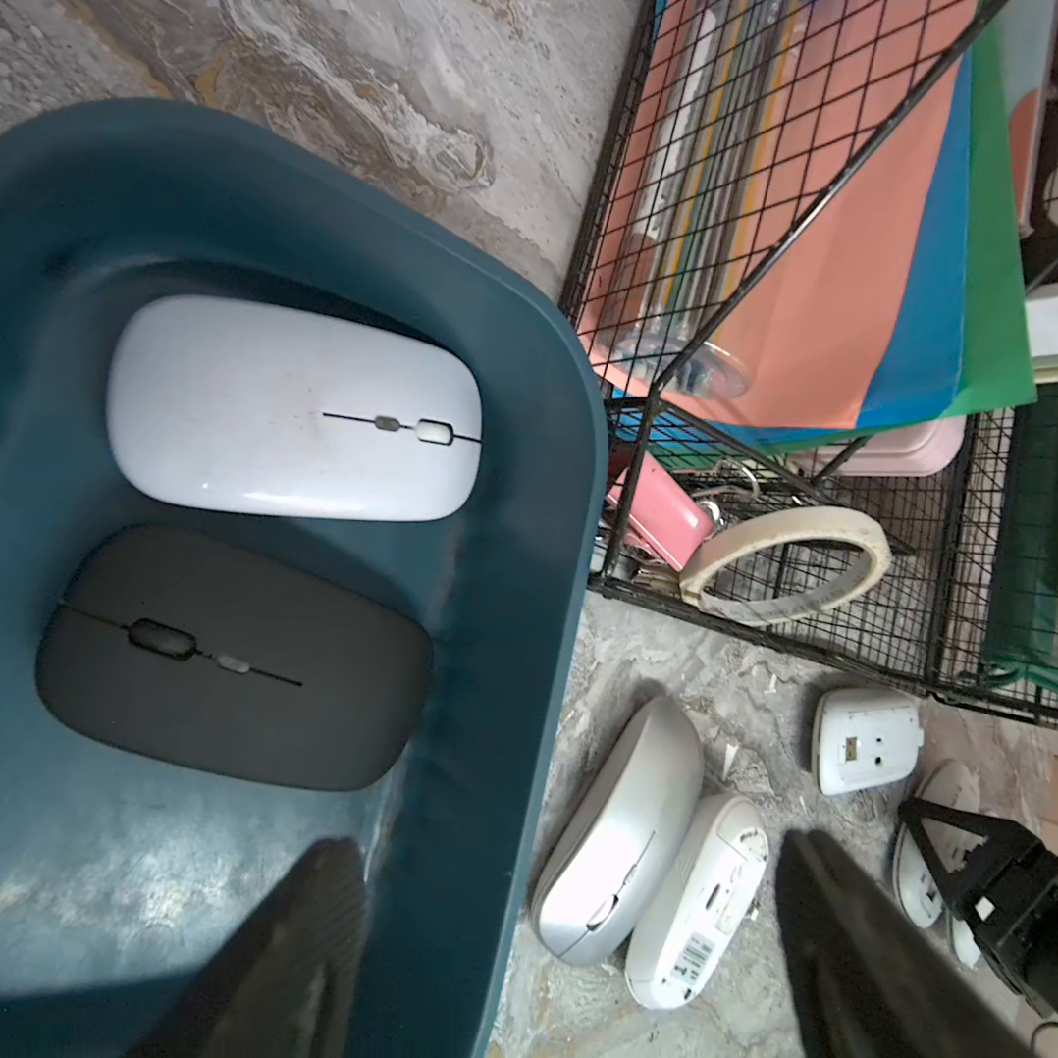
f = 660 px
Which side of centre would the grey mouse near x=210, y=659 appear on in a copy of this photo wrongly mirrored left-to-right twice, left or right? Left
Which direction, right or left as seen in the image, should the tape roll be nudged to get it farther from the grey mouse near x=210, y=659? Right
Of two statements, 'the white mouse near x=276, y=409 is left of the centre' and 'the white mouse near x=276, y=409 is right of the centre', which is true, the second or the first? The first
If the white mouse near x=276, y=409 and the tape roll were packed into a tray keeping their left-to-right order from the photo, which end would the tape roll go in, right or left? Right
